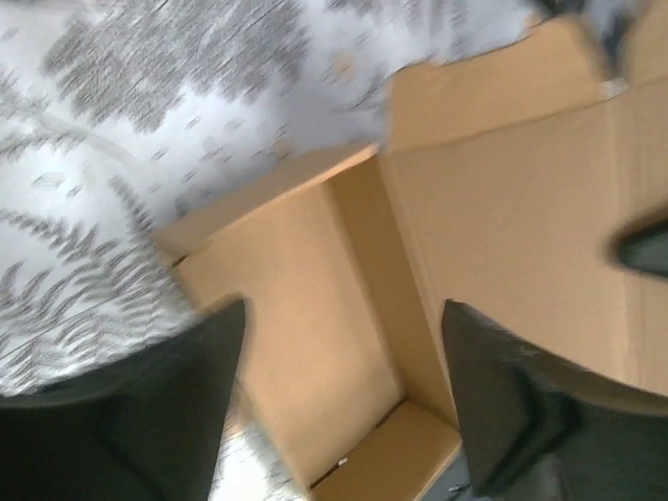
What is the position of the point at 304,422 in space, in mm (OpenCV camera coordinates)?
(-17, 97, 253)

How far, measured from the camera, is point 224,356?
4.81 inches

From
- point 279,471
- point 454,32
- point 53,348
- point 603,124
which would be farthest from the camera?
point 454,32

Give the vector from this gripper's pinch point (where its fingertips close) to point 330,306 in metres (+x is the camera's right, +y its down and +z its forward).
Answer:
(-0.005, 0.011, 0.103)

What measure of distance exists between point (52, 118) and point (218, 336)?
12.6 cm

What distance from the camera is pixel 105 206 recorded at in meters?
0.192

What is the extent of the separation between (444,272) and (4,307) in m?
0.185

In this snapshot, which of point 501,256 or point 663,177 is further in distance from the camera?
point 501,256

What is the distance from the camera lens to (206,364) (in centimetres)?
10.7

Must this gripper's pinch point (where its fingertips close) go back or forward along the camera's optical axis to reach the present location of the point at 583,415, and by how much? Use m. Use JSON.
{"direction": "back", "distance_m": 0.091}

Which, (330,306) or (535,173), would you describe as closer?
(535,173)

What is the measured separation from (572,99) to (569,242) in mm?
62

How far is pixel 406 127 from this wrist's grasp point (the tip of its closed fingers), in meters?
0.078

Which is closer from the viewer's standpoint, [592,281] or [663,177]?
[663,177]

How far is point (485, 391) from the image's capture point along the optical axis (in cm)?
9.9

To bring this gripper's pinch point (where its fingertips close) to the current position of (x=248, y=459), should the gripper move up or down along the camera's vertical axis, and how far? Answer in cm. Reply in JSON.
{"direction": "down", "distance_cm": 9.2}

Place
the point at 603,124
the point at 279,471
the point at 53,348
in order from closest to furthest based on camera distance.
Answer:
1. the point at 603,124
2. the point at 53,348
3. the point at 279,471

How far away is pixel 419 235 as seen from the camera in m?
0.208

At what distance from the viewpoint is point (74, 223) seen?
0.187 metres

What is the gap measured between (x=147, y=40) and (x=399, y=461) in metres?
0.253

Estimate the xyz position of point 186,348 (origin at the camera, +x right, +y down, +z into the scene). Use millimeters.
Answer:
(-32, 21, 98)

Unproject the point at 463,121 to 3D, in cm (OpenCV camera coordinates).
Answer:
(5.0, -5.0, 17.1)

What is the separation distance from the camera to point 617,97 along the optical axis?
157mm

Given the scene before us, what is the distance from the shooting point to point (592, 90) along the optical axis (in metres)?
0.158

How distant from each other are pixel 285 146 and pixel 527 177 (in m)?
0.120

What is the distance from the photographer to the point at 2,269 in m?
0.175

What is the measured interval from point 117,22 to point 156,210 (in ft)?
0.257
